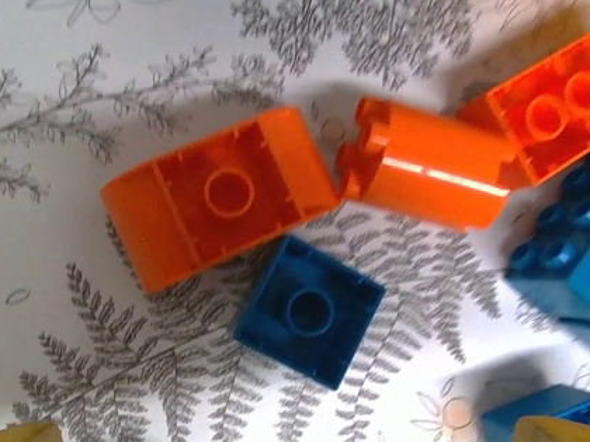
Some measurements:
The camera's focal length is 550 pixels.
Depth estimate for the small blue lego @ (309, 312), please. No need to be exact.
15 centimeters.

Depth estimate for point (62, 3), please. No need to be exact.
16 centimeters.

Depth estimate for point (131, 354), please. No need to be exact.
16 centimeters.

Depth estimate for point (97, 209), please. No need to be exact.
16 centimeters.

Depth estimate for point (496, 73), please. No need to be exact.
19 centimeters.

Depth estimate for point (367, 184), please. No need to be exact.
15 centimeters.

